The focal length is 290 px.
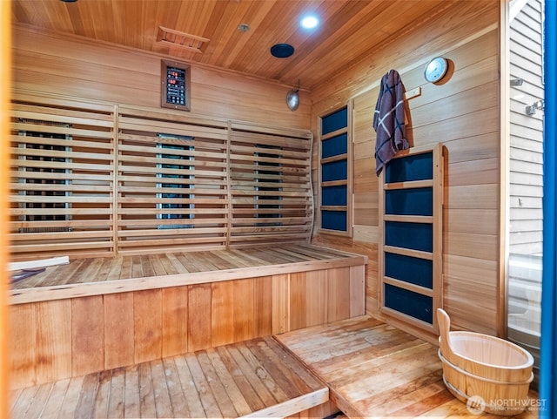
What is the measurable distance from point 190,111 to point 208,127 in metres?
0.20

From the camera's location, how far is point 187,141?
96.0 inches

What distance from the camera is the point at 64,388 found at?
1369mm

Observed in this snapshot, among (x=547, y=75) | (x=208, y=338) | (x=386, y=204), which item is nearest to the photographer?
(x=547, y=75)

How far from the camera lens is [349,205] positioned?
2424 millimetres

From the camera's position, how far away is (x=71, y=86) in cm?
210

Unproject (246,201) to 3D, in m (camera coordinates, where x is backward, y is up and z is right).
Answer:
(-2.65, 0.07, -0.29)

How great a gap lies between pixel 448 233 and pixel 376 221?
0.57 metres

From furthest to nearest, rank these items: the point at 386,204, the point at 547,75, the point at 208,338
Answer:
the point at 386,204 → the point at 208,338 → the point at 547,75

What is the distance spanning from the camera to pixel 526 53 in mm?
1470

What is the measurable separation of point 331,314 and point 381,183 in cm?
103

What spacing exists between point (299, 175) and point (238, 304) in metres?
1.55

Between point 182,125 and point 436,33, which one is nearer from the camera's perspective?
point 436,33

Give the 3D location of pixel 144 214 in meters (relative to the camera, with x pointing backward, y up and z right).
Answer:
(-2.31, -0.04, -1.08)

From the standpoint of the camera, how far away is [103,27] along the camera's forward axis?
1975 mm

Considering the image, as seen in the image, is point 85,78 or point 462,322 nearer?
point 462,322

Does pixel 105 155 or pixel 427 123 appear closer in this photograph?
pixel 427 123

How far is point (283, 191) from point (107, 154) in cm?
152

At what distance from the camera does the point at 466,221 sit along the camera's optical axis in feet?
5.20

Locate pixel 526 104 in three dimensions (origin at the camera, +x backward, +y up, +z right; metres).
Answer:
(-1.46, 0.53, 1.26)

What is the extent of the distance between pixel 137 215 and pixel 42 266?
2.29 feet

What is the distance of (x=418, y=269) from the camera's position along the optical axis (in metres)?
1.85

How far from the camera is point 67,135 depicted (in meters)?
2.07
